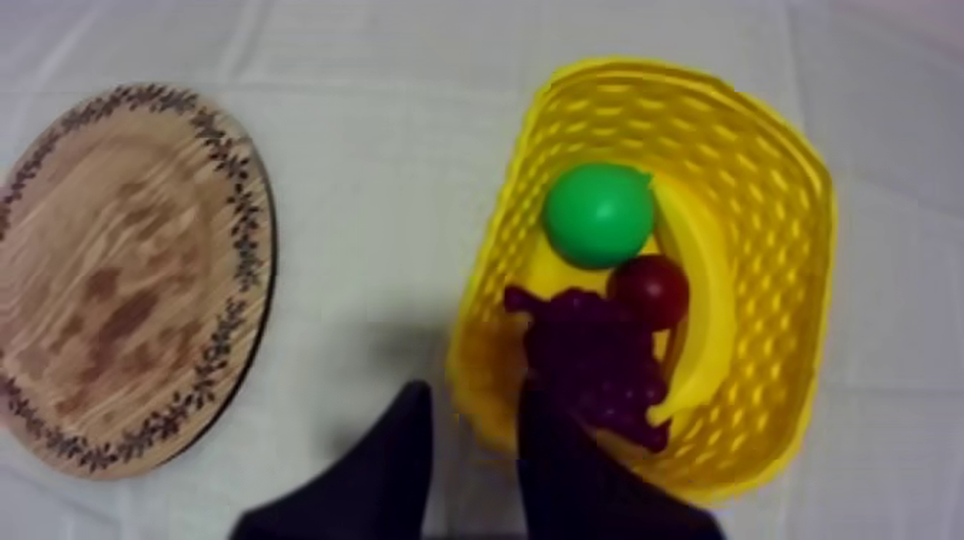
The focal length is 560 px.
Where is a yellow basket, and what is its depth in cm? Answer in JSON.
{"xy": [782, 216], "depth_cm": 30.5}
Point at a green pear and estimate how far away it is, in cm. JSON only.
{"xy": [598, 213], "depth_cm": 29.6}
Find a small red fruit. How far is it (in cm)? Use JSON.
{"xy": [649, 287], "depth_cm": 30.1}
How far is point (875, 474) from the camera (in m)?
0.32
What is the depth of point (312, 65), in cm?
38.0
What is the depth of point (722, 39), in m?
0.40
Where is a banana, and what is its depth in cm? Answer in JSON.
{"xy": [702, 309], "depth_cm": 31.4}
